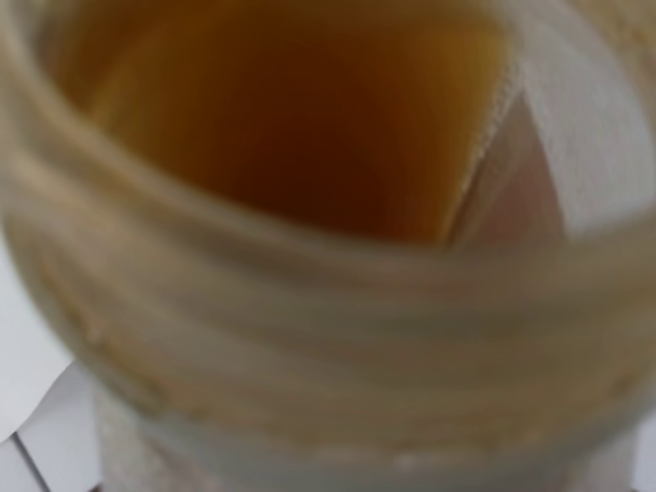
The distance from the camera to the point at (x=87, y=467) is 0.324 m.
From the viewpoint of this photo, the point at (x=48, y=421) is 0.337 m away.
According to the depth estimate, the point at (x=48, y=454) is 0.329 m from the camera.
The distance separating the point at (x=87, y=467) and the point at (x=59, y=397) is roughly 0.043 m.
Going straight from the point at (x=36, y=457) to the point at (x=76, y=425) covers 0.025 m.
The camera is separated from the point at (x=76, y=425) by 0.334 m.
